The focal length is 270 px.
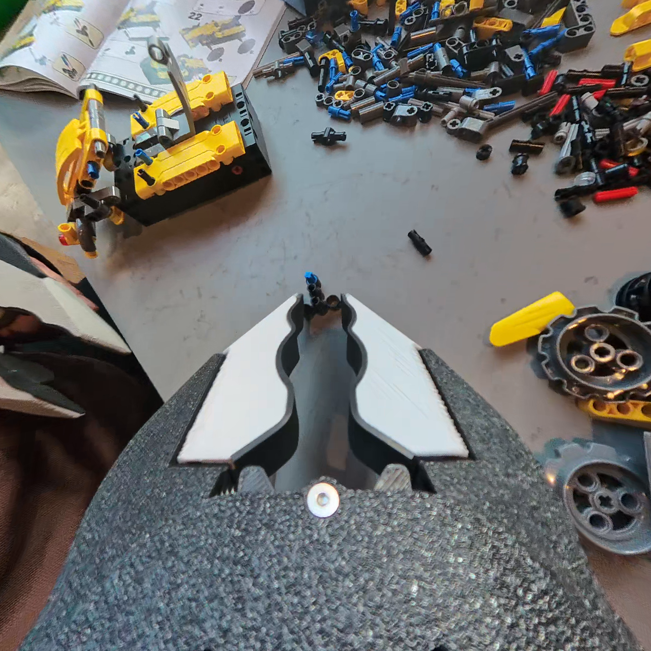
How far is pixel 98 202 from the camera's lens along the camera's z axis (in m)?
0.172

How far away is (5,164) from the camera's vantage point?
1.493 meters

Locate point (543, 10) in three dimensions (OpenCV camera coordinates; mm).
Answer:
(137, -198, 171)

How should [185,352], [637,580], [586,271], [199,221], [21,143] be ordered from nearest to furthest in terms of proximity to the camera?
[637,580]
[586,271]
[185,352]
[199,221]
[21,143]

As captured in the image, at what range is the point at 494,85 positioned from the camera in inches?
6.39

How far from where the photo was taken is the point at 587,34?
15.4 cm

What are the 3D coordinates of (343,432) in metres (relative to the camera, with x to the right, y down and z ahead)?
(0.009, 0.055, 0.140)

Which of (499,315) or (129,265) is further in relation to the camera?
(129,265)

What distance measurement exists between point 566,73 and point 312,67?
0.522 feet

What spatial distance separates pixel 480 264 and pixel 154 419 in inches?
6.20

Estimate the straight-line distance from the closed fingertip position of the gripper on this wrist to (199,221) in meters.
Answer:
0.117

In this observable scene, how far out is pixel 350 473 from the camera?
0.135 m

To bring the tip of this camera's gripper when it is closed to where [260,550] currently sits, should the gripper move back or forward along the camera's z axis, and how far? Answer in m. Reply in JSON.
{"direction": "back", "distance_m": 0.108}

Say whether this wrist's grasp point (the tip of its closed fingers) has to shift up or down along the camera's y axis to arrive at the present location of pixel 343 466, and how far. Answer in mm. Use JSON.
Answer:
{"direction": "down", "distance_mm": 84}

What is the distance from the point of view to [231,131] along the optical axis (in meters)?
0.163

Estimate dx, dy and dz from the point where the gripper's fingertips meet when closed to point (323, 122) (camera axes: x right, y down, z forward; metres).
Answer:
(-0.001, -0.128, 0.039)

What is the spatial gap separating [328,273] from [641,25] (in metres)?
0.224

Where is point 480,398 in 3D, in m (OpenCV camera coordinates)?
(0.045, 0.021, 0.078)

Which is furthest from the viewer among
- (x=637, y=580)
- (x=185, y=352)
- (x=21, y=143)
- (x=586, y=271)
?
(x=21, y=143)

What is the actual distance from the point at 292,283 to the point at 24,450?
0.213m

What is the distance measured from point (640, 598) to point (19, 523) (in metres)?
0.304

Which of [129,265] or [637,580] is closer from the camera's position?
[637,580]

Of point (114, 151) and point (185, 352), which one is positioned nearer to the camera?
point (185, 352)

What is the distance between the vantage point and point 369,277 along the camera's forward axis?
0.157 meters

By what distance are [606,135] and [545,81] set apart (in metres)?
0.050

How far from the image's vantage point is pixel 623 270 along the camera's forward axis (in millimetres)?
129

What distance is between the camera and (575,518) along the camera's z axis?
0.334ft
